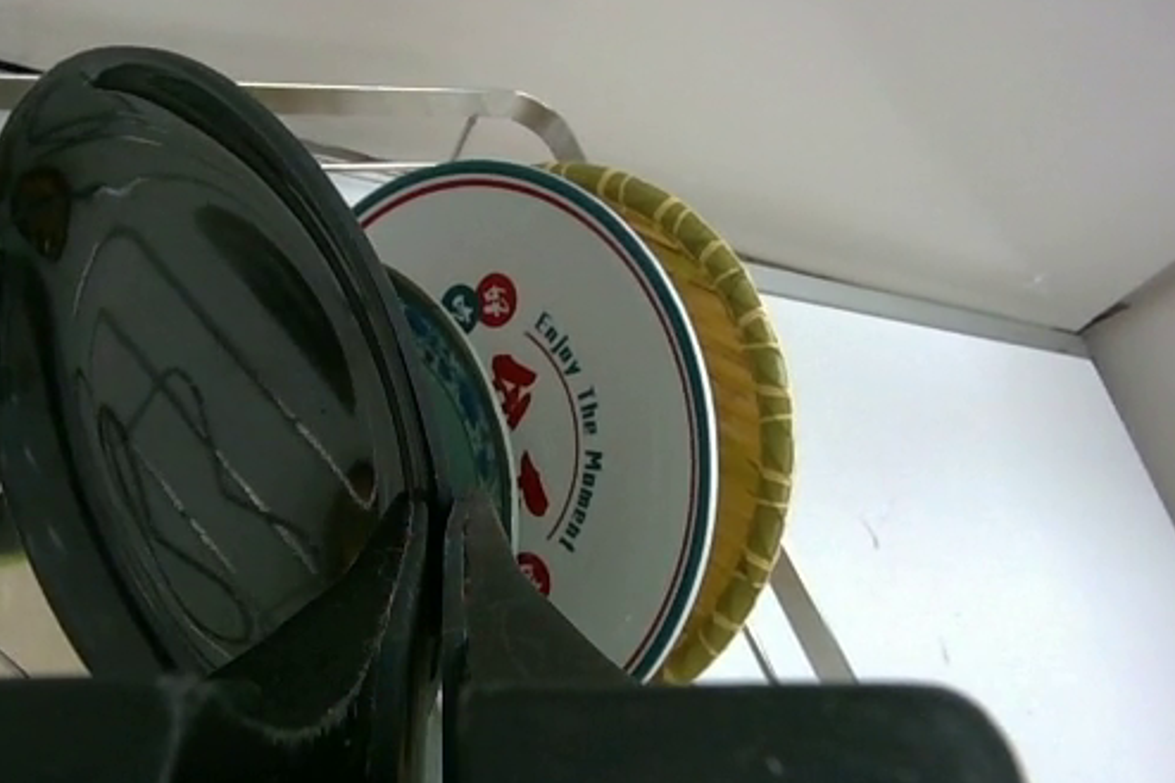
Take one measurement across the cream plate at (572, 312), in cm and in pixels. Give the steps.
True span: about 14.2 cm
Opposite edges: (473, 161), (685, 614)
Span in the image = sqrt((685 - 473)^2 + (614 - 161)^2) = 500 px
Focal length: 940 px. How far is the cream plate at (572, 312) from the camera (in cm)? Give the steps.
Distance from the camera = focal length * true span / span in the image = 940 * 14.2 / 500 = 26.7 cm
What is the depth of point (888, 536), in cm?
50.5
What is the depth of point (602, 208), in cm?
24.9
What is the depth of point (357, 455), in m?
0.164
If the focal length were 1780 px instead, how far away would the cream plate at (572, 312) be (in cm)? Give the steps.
Distance from the camera = focal length * true span / span in the image = 1780 * 14.2 / 500 = 50.6 cm
